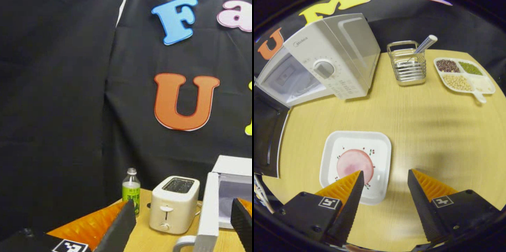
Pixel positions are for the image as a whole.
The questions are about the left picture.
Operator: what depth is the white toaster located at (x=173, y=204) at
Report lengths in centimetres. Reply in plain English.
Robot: In camera coordinates, the white toaster located at (x=173, y=204) has a depth of 49.8 centimetres.
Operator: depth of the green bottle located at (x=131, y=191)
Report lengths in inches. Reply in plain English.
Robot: The camera is separated from the green bottle located at (x=131, y=191) by 23.7 inches.
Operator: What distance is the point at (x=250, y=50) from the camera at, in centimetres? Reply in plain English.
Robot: The camera is separated from the point at (x=250, y=50) by 75.9 centimetres.
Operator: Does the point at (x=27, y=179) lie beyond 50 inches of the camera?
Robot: no
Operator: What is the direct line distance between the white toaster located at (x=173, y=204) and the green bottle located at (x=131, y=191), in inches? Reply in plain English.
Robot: The white toaster located at (x=173, y=204) and the green bottle located at (x=131, y=191) sit about 6.0 inches from each other.
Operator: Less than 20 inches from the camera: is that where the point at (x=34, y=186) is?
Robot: no
